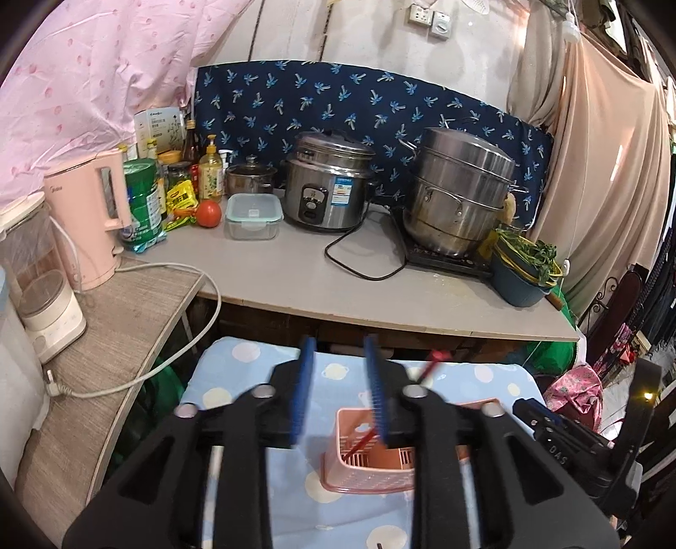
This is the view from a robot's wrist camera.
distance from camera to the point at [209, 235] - 24 inches.
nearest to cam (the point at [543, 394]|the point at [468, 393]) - The point at [468, 393].
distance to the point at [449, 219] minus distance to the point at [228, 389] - 10 inches.
